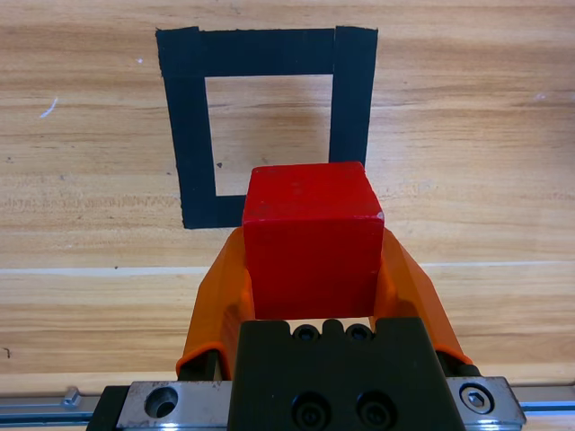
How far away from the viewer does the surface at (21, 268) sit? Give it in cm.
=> I'd estimate 21.6 cm.
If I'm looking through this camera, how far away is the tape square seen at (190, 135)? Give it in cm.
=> Its depth is about 18.3 cm.
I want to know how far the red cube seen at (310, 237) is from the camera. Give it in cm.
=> The red cube seen at (310, 237) sits about 10.2 cm away.
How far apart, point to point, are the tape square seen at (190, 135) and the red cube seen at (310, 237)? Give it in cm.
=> I'd say 11.0 cm.
